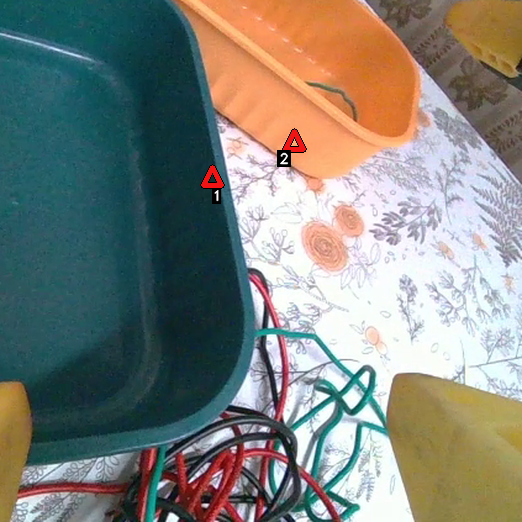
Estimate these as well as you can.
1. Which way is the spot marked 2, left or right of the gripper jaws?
Right
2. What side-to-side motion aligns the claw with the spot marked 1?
0.4 cm right
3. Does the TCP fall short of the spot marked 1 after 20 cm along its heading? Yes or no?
No
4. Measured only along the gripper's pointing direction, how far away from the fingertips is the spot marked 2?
24.9 cm
